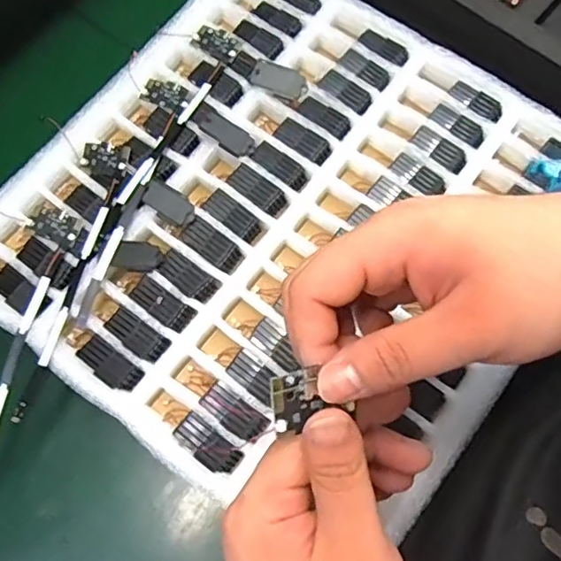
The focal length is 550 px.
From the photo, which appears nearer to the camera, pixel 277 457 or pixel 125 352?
pixel 277 457

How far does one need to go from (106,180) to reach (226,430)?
190 millimetres

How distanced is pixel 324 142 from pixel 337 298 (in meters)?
0.20

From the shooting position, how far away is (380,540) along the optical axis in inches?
8.13

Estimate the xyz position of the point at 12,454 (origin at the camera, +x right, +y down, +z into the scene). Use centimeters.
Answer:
(-18.2, 11.8, 37.6)

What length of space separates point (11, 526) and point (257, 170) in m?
0.29

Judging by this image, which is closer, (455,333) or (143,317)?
(455,333)

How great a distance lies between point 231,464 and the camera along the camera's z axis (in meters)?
0.33

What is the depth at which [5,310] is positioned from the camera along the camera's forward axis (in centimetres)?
35.4

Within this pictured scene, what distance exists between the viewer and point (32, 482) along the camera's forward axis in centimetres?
37.2

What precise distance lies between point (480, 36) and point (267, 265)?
0.25m

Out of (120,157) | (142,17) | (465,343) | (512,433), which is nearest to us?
(465,343)

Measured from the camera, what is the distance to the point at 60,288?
358 mm

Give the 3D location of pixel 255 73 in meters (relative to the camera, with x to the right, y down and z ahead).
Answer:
(-0.018, -0.148, 0.397)

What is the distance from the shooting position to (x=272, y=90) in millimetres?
396

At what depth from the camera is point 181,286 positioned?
1.176 feet

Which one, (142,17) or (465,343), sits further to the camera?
(142,17)

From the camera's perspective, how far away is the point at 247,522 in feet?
0.70

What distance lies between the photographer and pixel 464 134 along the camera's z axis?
38.7 centimetres

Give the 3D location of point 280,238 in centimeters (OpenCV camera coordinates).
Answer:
(0.0, -2.8, 37.1)

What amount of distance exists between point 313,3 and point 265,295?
23.2cm

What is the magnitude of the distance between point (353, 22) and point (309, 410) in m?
0.32

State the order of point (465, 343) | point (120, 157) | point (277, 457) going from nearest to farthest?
point (465, 343), point (277, 457), point (120, 157)
